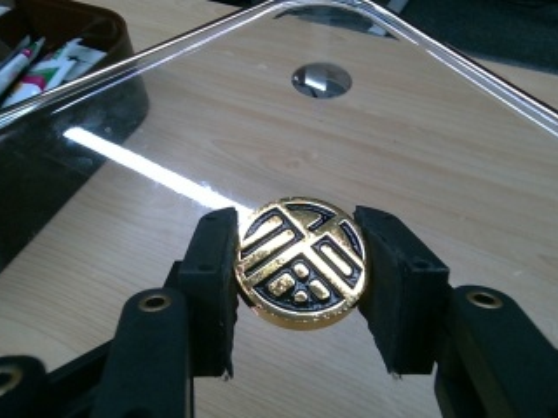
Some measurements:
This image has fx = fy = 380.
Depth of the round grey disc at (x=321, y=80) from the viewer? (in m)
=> The round grey disc at (x=321, y=80) is at a depth of 0.319 m.
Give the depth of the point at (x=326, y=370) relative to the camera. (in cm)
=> The range from the camera to the point at (x=326, y=370) is 18.6 cm.
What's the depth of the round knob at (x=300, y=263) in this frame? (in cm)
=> In this image, the depth of the round knob at (x=300, y=263) is roughly 8.6 cm.
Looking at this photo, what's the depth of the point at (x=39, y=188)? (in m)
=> The z-distance from the camera to the point at (x=39, y=188) is 0.216 m.
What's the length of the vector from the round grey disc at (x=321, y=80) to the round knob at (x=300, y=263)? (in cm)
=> In the real scene, the round grey disc at (x=321, y=80) and the round knob at (x=300, y=263) are separated by 26.4 cm, point to point.
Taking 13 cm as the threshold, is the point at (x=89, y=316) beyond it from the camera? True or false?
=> true
